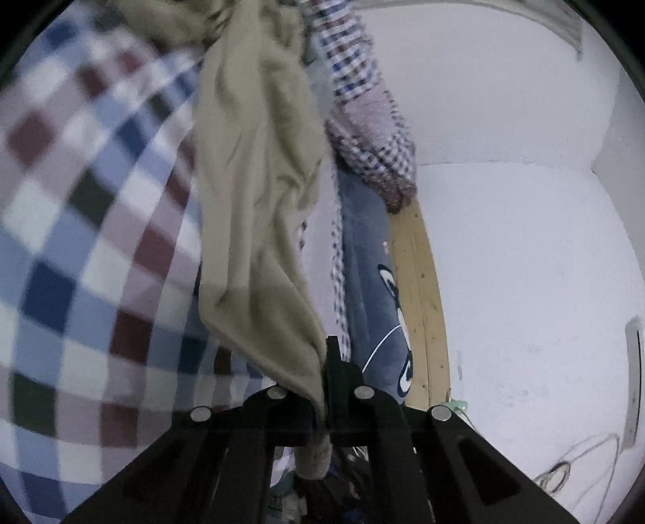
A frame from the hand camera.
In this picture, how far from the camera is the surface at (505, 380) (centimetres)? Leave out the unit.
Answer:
81.2
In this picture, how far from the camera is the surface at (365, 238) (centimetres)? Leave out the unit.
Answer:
87.9
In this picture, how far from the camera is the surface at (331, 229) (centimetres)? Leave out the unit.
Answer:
74.2
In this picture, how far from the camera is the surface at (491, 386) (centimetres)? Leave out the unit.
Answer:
82.6
